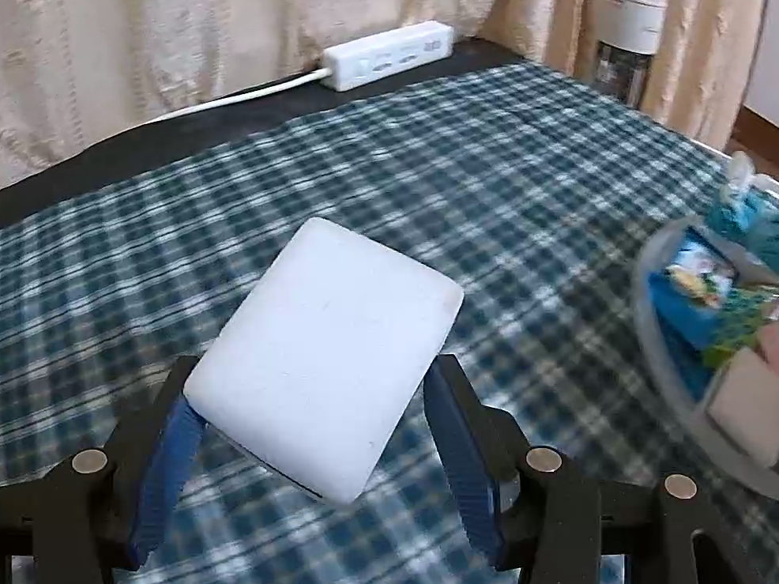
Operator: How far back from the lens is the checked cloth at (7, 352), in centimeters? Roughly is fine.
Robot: 28 cm
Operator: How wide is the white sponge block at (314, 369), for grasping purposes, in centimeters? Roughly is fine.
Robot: 4 cm
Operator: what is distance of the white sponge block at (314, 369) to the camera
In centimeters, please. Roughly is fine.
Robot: 10 cm
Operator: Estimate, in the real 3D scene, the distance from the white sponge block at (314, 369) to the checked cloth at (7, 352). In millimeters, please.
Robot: 278 mm
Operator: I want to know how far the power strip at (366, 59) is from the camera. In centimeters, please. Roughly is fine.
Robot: 52 cm
